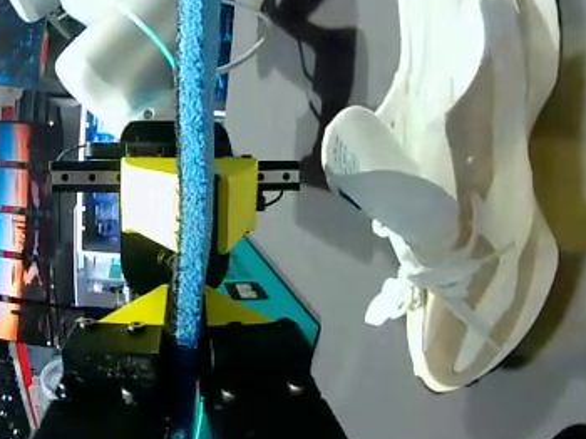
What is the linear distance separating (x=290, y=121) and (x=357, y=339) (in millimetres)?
345

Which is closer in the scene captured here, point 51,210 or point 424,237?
point 424,237

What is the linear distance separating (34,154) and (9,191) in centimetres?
76.0

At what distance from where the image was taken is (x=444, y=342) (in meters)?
0.20

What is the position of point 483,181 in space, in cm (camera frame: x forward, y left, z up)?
(14.8, -9.0, 1.3)

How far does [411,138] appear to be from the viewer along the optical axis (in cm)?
19.3

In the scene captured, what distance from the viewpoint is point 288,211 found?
55.8 cm

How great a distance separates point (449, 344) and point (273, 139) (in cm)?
49.4

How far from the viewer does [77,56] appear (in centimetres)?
26.0

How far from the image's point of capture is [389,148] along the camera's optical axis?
17.7 cm

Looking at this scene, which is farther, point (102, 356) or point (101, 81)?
point (101, 81)

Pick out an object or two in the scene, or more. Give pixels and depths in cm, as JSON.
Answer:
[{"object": "insole", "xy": [190, 79], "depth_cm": 6.2}, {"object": "shoe", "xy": [466, 180], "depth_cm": 14.8}]

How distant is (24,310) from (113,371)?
6.51 m

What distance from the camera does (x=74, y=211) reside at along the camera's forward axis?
4834mm

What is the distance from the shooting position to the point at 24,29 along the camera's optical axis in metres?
1.54

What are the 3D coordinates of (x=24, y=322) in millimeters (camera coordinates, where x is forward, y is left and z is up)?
(4639, 4388, -2024)

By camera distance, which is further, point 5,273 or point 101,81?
point 5,273

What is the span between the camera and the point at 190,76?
0.204ft
